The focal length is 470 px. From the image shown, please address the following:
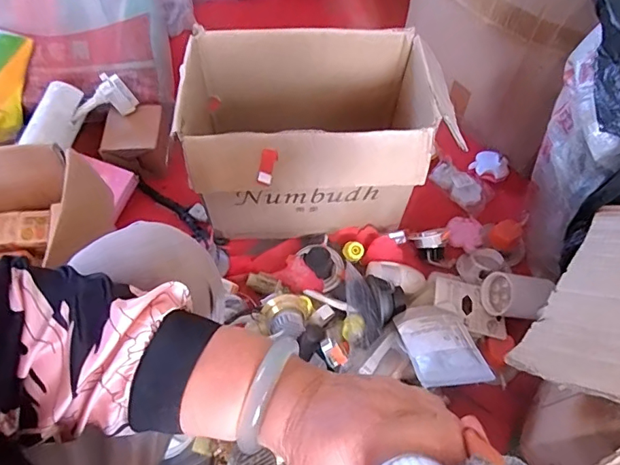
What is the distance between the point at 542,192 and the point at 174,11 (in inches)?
37.69

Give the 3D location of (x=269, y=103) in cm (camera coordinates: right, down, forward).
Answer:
(-7.5, -24.0, 86.9)

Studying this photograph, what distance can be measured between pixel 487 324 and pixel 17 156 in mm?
737

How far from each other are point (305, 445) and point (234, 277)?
0.610 metres

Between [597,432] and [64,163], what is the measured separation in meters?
0.708

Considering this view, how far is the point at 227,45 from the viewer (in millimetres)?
746

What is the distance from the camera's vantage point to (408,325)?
74.3cm

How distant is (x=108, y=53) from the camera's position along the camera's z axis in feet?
3.045

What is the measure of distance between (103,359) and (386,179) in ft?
1.668

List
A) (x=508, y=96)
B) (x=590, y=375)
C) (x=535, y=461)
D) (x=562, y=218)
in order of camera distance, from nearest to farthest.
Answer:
(x=590, y=375) < (x=535, y=461) < (x=562, y=218) < (x=508, y=96)

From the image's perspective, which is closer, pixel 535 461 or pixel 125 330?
pixel 125 330

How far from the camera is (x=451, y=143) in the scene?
978mm

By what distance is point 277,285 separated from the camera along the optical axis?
829 millimetres

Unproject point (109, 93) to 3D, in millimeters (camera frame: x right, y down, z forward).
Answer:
(-385, -266, 893)

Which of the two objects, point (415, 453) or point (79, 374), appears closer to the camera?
point (415, 453)

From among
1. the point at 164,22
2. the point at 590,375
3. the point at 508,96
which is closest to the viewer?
the point at 590,375

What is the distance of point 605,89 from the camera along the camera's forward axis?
1.764 ft

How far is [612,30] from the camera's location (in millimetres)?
521

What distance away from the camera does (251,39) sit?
74.1 cm

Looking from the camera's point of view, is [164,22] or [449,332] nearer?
[449,332]

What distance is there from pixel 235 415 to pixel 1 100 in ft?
3.113

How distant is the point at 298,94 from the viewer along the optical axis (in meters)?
0.854

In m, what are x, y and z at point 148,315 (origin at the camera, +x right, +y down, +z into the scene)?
(-0.104, 0.054, 0.299)
